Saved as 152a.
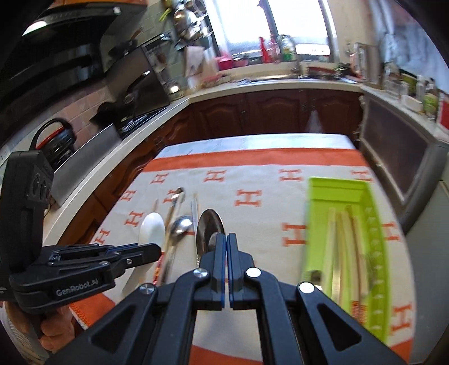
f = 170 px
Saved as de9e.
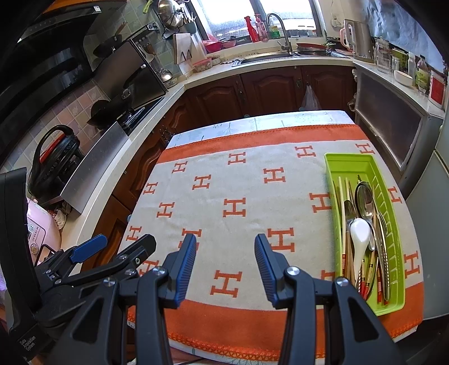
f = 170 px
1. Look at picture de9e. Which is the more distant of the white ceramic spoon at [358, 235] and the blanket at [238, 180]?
The blanket sits farther back.
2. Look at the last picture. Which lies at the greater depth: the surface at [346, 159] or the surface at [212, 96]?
The surface at [212, 96] lies farther out.
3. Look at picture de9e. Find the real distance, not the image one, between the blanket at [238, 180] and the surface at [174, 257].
About 300 mm.
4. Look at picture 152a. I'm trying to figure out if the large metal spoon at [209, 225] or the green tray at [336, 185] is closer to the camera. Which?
The closer one is the large metal spoon.
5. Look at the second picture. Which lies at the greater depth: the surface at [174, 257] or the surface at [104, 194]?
The surface at [104, 194], it's more distant.
